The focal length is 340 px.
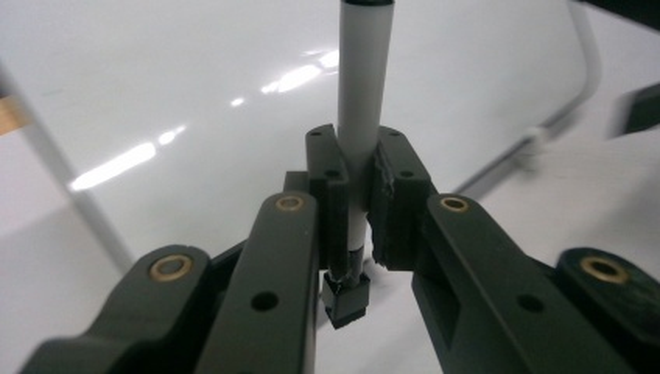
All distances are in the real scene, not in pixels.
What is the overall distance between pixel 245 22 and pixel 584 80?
29.7 cm

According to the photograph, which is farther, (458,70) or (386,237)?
(458,70)

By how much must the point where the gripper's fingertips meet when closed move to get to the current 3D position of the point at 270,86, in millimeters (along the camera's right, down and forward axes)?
(-38, -51, 80)

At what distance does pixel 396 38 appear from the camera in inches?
8.66

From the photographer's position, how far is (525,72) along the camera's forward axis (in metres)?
0.27

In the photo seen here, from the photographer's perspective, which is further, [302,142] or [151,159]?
[302,142]

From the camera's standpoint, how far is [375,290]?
230 millimetres

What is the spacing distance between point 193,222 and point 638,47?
0.52m

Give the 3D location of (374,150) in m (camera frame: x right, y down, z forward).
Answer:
(0.013, -0.011, 0.102)

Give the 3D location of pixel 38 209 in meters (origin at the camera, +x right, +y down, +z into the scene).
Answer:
(-0.233, 0.018, 0.268)

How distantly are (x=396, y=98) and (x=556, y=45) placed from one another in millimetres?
173

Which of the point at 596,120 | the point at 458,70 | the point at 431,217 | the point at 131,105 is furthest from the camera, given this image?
the point at 596,120

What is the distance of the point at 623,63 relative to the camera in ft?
1.24

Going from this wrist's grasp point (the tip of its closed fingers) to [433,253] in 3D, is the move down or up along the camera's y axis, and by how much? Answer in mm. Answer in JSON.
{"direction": "down", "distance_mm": 20}

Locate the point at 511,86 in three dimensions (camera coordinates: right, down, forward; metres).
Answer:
(0.141, -0.079, 0.262)

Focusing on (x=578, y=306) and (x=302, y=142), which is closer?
(x=578, y=306)

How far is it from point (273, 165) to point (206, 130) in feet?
0.13

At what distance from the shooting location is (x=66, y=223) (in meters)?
0.26

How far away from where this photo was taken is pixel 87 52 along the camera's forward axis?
0.16 m

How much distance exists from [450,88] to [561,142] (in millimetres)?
149

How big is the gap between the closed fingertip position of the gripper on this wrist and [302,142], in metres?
0.09

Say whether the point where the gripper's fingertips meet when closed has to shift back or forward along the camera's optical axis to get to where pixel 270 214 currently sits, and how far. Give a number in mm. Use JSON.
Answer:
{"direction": "back", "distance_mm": 31}

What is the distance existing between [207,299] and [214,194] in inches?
4.69

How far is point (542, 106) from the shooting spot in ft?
0.91

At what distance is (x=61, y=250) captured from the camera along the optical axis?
24.7 centimetres

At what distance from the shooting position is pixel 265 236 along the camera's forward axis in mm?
69

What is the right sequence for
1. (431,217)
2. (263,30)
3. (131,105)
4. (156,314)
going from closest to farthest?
(156,314)
(431,217)
(131,105)
(263,30)
